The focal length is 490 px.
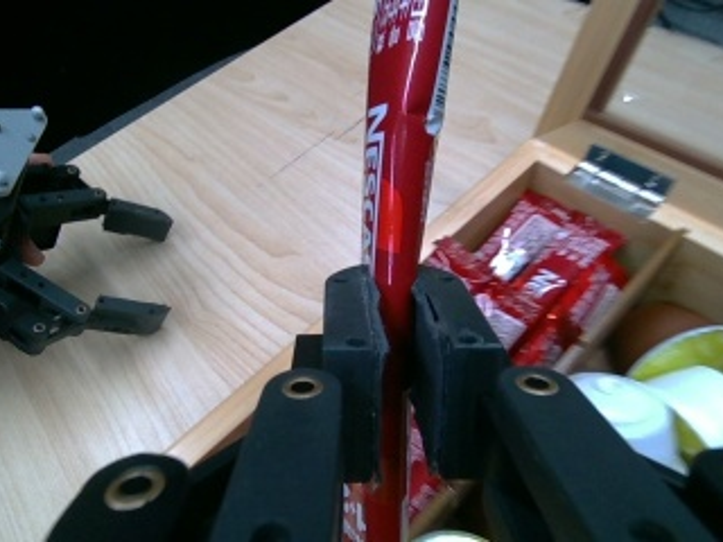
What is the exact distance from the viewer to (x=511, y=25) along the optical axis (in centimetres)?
42.4

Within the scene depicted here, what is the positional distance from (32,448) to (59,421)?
0.060 feet

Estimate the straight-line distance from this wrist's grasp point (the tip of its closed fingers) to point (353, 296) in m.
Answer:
0.021

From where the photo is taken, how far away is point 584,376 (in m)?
0.179

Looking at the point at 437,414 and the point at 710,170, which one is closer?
the point at 437,414

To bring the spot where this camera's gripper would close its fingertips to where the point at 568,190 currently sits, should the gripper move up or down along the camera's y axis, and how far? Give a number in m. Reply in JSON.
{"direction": "up", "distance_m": 0.046}

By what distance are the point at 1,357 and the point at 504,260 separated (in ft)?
0.998

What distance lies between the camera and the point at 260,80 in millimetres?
427

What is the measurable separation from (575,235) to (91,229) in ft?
1.042

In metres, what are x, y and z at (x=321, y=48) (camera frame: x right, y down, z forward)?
(-0.036, -0.201, 0.442)

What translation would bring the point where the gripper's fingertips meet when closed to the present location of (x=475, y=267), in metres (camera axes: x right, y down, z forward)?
(0.041, -0.010, 0.090)

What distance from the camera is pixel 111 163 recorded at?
0.388 metres

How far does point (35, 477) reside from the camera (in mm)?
250

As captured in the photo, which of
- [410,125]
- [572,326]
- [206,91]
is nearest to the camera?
[410,125]

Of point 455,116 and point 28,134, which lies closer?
point 28,134

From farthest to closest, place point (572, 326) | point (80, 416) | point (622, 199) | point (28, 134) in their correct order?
point (80, 416) > point (28, 134) > point (622, 199) > point (572, 326)

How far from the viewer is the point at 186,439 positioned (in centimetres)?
17.6

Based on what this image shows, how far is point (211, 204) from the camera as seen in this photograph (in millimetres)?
347

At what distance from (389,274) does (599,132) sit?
174 mm

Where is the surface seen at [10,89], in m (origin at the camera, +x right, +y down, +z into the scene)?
(-0.755, -0.392, 1.024)

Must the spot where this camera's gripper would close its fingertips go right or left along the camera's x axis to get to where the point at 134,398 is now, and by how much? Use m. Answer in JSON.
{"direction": "left", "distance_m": 0.132}

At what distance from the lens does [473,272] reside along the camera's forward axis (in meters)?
0.202

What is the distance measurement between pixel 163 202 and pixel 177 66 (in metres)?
1.020

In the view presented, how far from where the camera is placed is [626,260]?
0.227m

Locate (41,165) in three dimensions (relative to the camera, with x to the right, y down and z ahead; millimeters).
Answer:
(-186, -61, 278)

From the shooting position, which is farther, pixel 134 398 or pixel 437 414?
pixel 134 398

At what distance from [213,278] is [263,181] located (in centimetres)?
8.5
